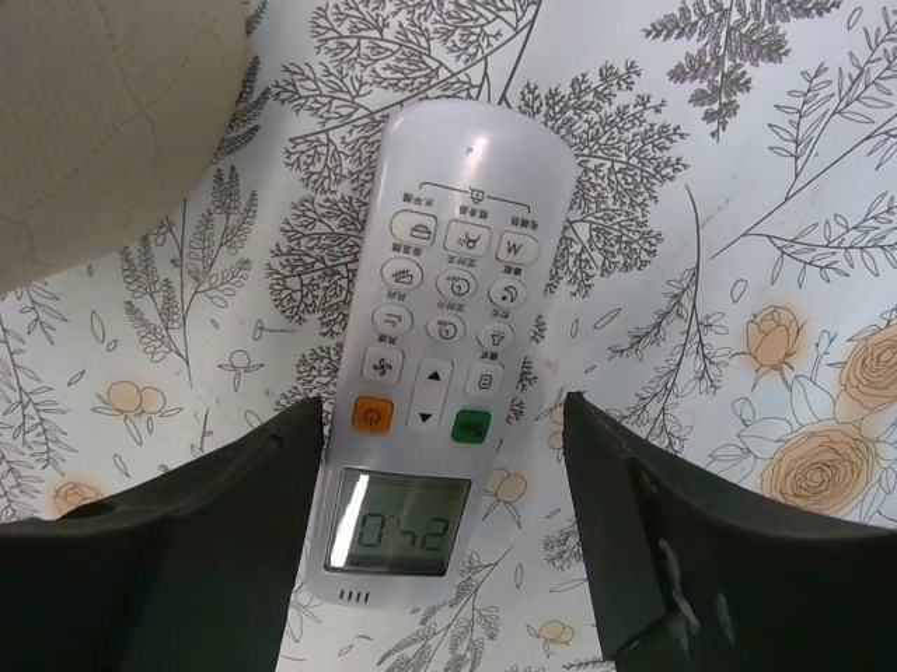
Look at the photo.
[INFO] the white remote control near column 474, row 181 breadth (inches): 1.8
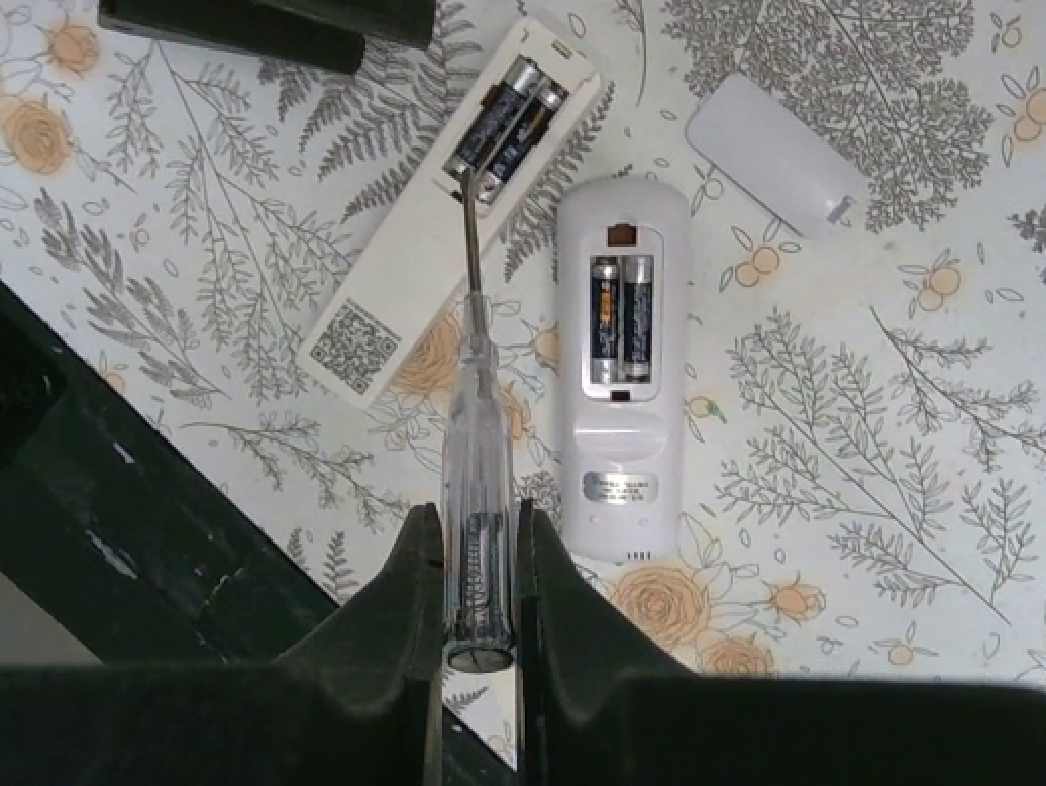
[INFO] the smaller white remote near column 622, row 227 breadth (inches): 1.7
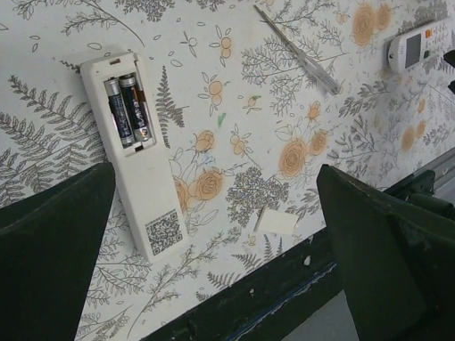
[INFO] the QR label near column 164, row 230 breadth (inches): 0.9
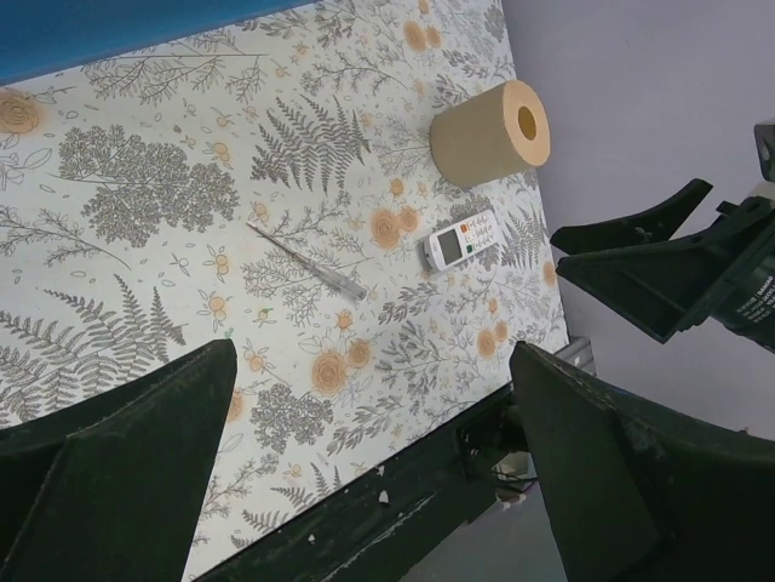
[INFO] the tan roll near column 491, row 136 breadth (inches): 3.9
